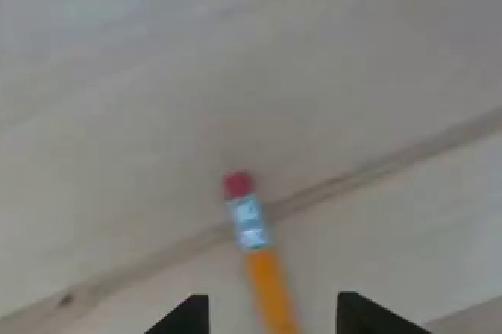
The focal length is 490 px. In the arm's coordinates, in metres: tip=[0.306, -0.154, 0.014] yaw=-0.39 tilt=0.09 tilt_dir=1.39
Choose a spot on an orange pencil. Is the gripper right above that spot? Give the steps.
Orange pencil: pixel (238, 182)
Going straight down, the gripper lands at: (263, 270)
Gap right in the picture ≈ -0.006 m
Gap up in the picture ≈ 0.023 m
Picture right, in the arm's axes = (cos(yaw), sin(yaw)) = (cos(-0.39), sin(-0.39)) = (0.925, -0.380)
Picture up, in the arm's axes = (-sin(yaw), cos(yaw)) = (0.380, 0.925)
Move = gap right × picture right + gap up × picture up = -0.006 × (0.925, -0.380) + 0.023 × (0.380, 0.925) = (0.003, 0.024) m
Target = tip + move = (0.306, -0.154) + (0.003, 0.024) = (0.309, -0.130) m
Distance to move = √(0.003² + 0.024²) = 0.024 m
Lined up (within 0.02 m)? 0.024 ≥ 0.02, so no
